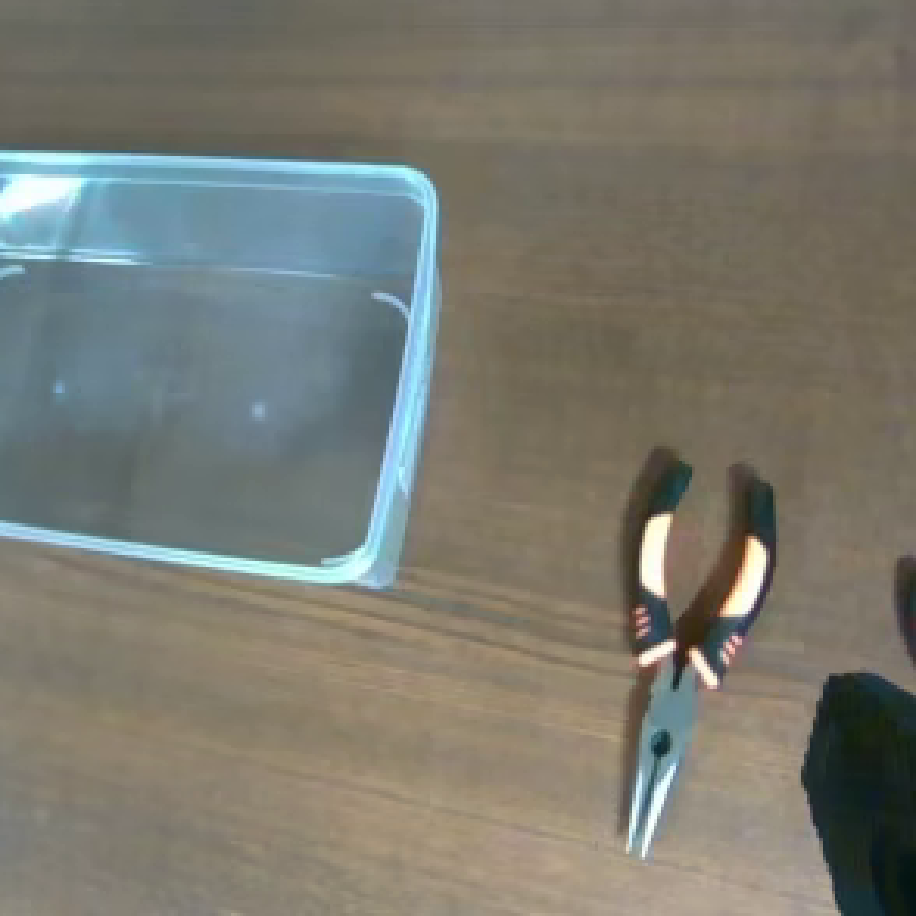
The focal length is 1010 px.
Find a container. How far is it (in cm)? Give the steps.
Pixel: (104, 353)
Endpoints: (70, 545), (124, 156)
Size in the image = √((124 − 70)² + (545 − 156)²) = 393 px
Actual size ≈ 20.5 cm
Depth = focal length × actual size ÷ size in the image = 1010 × 20.5 ÷ 393 = 52.7 cm
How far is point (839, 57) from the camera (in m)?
0.53
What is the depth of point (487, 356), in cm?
51.6
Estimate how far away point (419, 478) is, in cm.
50.1
